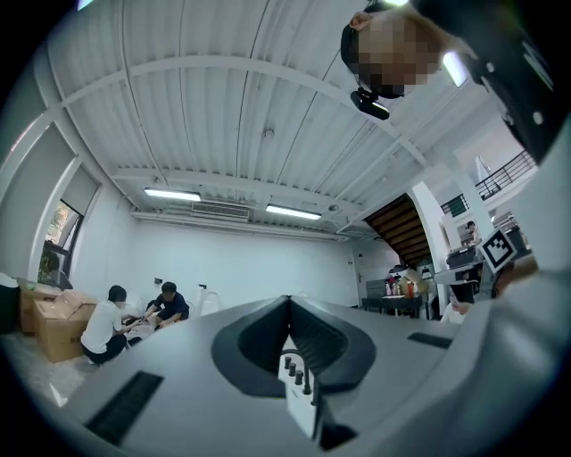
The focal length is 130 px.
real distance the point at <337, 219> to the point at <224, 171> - 2.80 meters
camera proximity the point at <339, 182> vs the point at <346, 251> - the point at <339, 182>
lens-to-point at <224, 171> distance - 2.02 meters
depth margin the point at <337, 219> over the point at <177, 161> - 1.69 meters
